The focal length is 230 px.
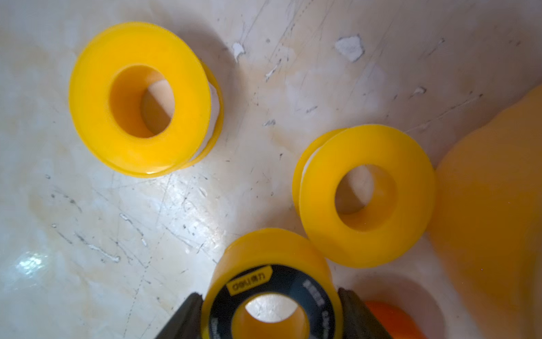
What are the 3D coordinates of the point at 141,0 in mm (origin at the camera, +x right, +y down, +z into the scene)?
(-63, -77, 114)

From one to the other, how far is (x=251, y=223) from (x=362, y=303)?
0.06 m

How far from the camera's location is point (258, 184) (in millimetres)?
124

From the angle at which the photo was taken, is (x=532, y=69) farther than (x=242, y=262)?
Yes

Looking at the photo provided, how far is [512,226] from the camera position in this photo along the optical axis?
0.07 metres

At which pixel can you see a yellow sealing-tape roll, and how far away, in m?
[269, 249], 0.086 m

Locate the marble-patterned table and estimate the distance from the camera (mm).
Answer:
[57,225], 127 mm

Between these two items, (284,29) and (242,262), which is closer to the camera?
(242,262)

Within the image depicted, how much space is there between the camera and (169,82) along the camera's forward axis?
94 mm

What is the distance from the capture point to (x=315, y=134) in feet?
0.40

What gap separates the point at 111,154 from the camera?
96 millimetres

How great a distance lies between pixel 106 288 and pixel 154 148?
3.59 inches

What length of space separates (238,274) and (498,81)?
6.00 inches

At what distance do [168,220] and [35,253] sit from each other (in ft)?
0.26

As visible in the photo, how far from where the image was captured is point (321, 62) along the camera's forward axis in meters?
0.12

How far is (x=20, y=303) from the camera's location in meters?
0.13

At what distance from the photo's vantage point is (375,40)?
11.5cm

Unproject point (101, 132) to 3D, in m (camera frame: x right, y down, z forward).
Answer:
(-0.070, -0.014, 0.095)
